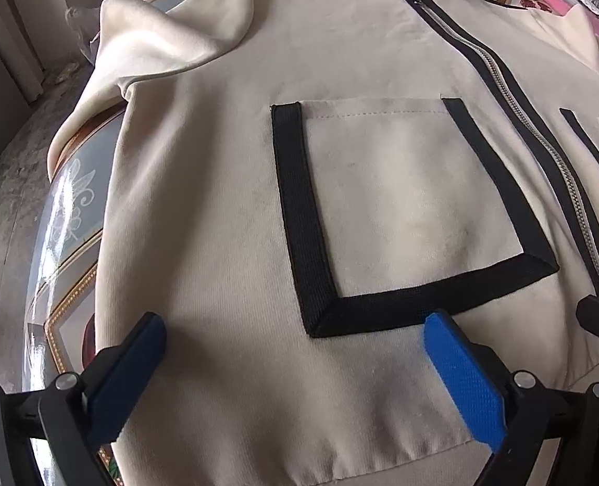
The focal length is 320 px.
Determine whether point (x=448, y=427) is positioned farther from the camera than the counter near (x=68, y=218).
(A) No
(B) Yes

(A) No

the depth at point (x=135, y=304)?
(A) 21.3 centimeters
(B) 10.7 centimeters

(B) 10.7 centimeters

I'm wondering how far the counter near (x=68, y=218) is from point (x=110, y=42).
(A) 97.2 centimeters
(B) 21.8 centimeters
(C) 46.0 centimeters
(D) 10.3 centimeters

(B) 21.8 centimeters

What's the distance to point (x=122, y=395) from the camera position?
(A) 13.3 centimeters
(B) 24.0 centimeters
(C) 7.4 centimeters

(C) 7.4 centimeters

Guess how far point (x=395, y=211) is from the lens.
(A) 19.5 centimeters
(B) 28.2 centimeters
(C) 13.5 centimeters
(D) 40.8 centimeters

(C) 13.5 centimeters

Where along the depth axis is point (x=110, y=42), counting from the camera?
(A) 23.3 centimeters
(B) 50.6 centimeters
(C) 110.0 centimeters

(A) 23.3 centimeters

